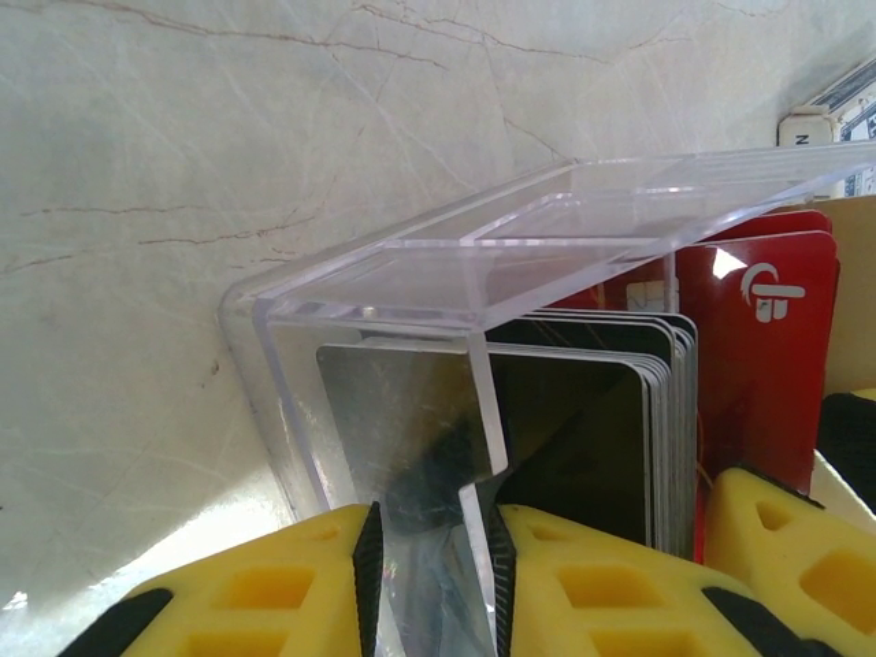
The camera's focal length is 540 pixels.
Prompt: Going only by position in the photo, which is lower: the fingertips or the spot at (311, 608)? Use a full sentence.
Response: The spot at (311, 608) is lower in the photo.

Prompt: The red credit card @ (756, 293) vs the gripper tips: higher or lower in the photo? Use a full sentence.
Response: The red credit card @ (756, 293) is higher in the photo.

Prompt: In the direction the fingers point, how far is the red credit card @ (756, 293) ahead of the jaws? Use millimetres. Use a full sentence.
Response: In the pointing direction, the distance still to close between the jaws and the red credit card @ (756, 293) is 13 millimetres.

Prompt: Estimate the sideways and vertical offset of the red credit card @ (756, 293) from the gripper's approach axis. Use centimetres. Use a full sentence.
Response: The in-plane displacement from the gripper axis to the red credit card @ (756, 293) amounts to 5.3 centimetres right and 3.9 centimetres up.

